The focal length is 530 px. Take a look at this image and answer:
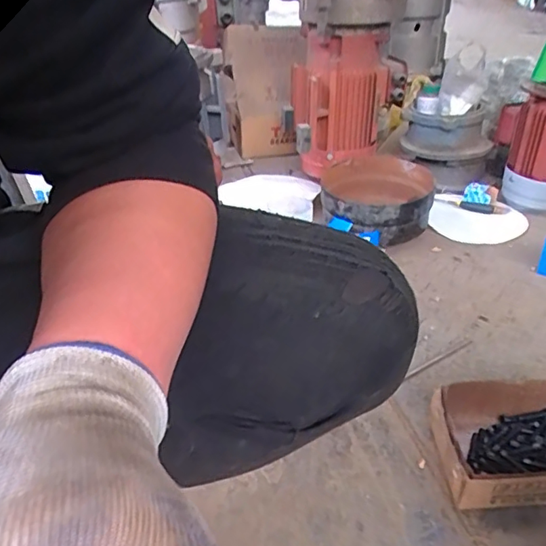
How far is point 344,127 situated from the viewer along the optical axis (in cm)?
136.0

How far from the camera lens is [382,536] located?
0.59 metres

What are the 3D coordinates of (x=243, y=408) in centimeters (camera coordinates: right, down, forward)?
(-2.0, 9.4, 36.5)

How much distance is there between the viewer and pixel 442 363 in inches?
33.42

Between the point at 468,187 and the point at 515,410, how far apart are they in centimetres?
75.2

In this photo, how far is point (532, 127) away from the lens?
1283 millimetres

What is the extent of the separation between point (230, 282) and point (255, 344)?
46 mm

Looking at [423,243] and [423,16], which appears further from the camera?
[423,16]

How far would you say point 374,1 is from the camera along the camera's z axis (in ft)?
3.97

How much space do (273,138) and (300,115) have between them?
0.22 meters

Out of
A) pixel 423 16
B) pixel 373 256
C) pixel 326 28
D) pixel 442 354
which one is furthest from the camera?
pixel 423 16

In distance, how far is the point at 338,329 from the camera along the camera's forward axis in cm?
35.9

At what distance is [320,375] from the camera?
0.36m

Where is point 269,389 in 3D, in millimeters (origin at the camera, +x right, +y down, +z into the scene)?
(-2, 79, 360)

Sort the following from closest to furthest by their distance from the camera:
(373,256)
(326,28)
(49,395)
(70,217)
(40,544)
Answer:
(40,544) < (49,395) < (70,217) < (373,256) < (326,28)

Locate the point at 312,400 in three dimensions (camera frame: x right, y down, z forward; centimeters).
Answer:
(2.7, 8.8, 36.4)

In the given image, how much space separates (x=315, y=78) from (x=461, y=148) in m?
0.44

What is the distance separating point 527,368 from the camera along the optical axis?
0.85 m

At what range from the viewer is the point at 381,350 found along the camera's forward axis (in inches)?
14.33

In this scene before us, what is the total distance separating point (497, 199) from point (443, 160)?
0.17 metres

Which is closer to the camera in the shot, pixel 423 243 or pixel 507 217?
pixel 423 243

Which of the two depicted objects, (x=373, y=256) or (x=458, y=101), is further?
(x=458, y=101)

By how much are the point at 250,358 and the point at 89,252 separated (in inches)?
5.73
